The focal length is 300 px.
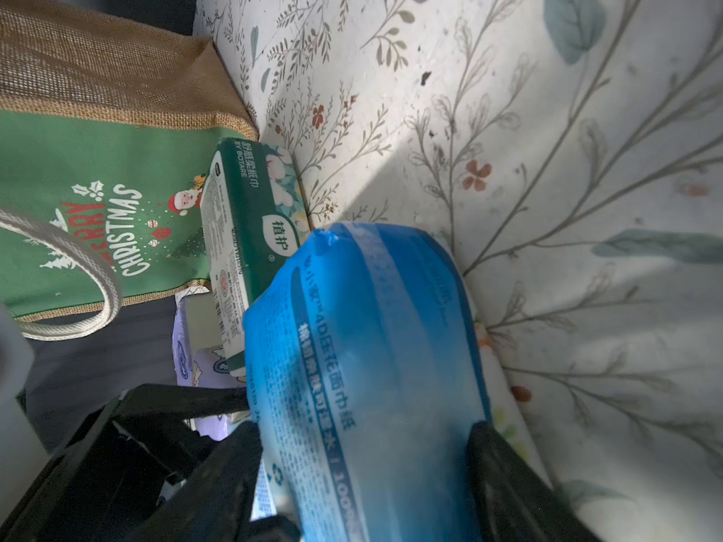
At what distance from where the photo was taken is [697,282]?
7.6cm

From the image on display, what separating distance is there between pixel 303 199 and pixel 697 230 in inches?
8.05

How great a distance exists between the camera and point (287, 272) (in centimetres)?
10.8

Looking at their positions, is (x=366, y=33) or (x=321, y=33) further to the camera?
(x=321, y=33)

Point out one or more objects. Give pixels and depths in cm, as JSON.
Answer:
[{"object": "green-and-white pk", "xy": [252, 225], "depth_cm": 19.0}]

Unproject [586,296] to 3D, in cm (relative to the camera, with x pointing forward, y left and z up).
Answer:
(9.5, -7.1, -0.7)

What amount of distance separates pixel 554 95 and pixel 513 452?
0.101 metres

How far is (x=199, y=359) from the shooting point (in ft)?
1.125

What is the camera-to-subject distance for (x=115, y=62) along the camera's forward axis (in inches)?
11.32

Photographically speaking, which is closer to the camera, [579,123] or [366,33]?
[579,123]

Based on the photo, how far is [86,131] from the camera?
22.6cm

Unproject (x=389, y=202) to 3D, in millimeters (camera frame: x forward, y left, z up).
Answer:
(159, -15, 34)

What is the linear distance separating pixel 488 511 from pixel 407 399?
33 mm

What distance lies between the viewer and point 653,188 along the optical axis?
8.1 centimetres

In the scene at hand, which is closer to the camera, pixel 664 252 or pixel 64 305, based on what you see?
pixel 664 252

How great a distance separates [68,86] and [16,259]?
0.140 meters

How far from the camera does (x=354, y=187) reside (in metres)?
0.181

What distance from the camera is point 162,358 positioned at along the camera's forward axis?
2.673 ft
